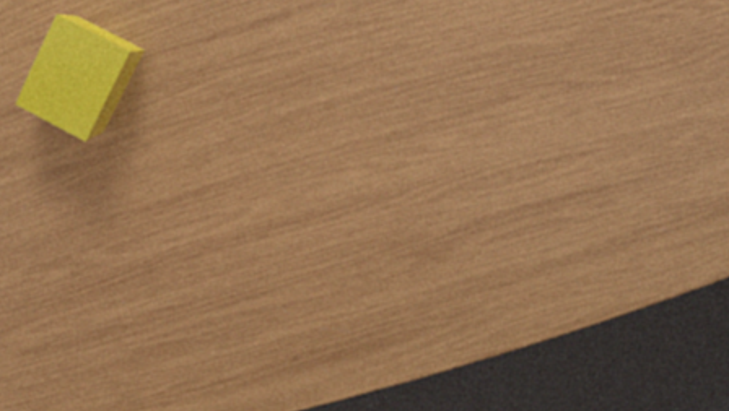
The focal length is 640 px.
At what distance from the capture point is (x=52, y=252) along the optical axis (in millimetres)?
347

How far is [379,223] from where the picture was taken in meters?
0.367

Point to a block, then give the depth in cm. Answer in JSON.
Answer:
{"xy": [78, 77], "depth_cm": 29.3}

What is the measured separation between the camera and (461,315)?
388 mm

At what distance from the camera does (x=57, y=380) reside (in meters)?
0.368

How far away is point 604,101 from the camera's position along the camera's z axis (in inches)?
14.37

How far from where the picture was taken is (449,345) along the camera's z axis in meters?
0.392

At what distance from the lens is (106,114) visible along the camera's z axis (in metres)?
0.318

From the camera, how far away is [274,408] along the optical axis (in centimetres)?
38.9
